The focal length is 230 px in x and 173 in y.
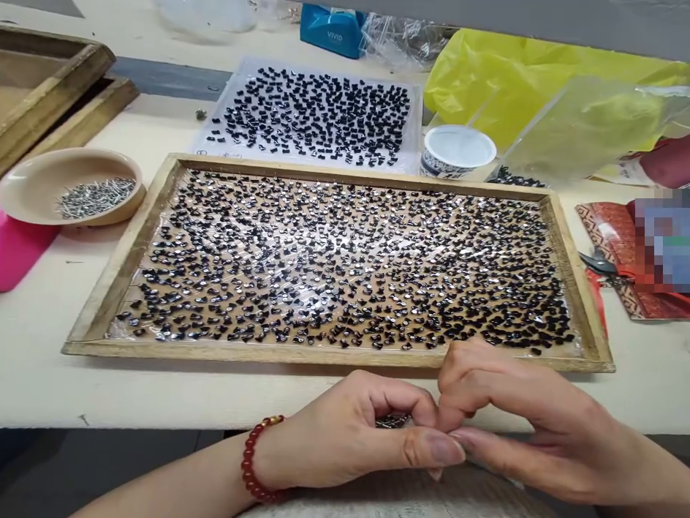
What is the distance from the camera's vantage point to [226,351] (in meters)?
0.195

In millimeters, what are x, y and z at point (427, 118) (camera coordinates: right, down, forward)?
(129, -292, 358)

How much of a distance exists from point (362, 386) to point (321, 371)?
5.8cm

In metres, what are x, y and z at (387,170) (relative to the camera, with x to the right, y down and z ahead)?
(0.056, -0.157, 0.306)

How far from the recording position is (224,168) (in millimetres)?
273

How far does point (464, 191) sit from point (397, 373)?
0.930 ft

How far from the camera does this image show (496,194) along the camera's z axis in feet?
0.962

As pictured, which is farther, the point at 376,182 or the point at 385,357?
the point at 376,182

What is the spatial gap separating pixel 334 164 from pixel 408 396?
325 millimetres

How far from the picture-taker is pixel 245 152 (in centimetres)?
30.0

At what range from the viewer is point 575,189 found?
0.338 m

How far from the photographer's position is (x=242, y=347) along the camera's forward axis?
19.7cm

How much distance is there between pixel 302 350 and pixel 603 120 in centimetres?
42.5

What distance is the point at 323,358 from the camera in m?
0.197

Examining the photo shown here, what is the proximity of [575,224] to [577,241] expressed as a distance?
0.109 feet

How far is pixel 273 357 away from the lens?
0.194 meters

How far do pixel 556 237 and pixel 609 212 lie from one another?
10.5cm

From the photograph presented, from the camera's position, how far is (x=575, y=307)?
0.813 feet

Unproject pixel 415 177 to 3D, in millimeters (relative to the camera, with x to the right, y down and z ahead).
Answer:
(88, -136, 286)
